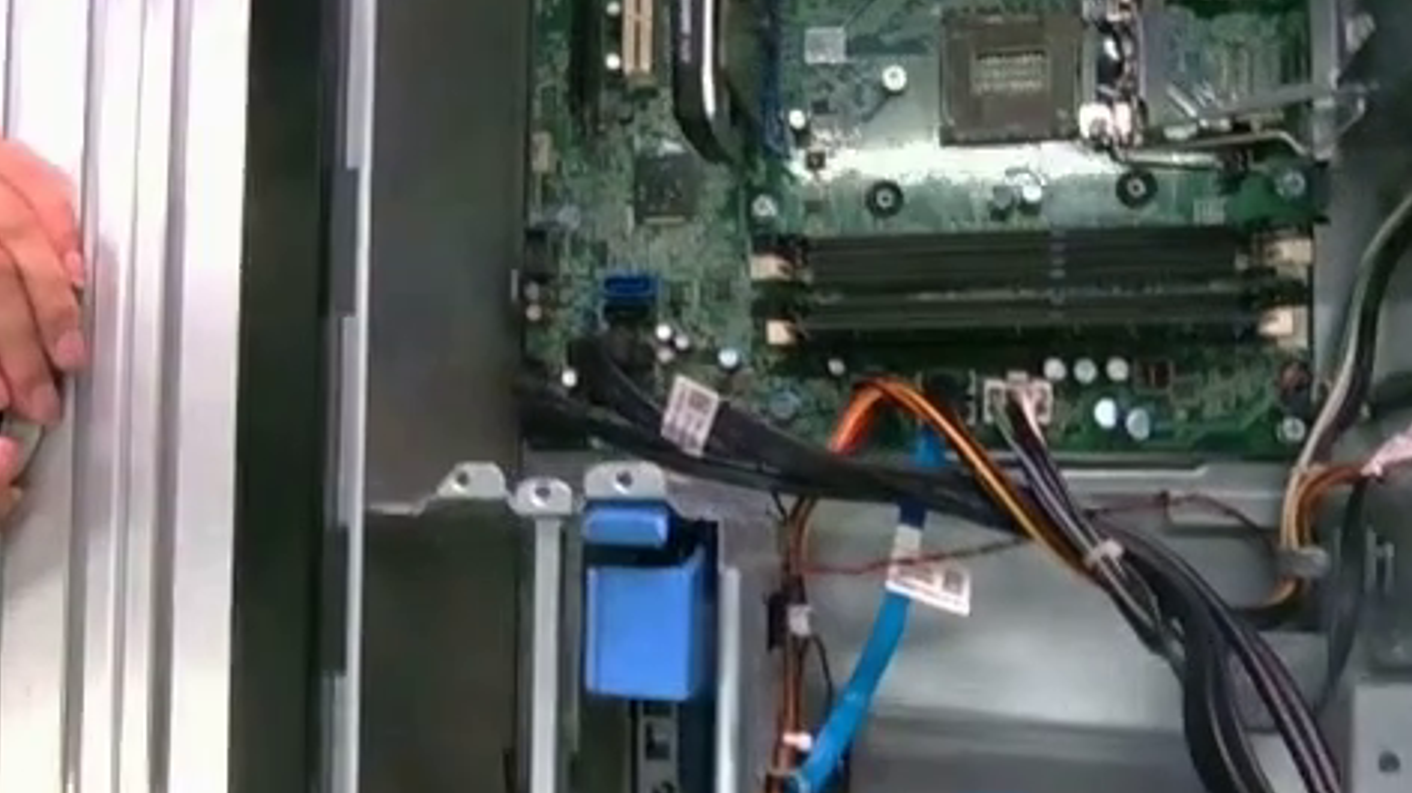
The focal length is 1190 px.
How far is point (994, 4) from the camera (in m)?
0.369
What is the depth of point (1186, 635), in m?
0.290
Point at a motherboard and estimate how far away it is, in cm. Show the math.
Pixel: (931, 40)
Opposite edges: (534, 80), (1315, 107)
Size in pixels = √((1315 − 534)² + (107 − 80)²) = 781 px
Physical size ≈ 24.1 cm
Distance from the camera = focal length × physical size / size in pixels = 1190 × 24.1 / 781 = 36.7 cm
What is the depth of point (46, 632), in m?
0.470
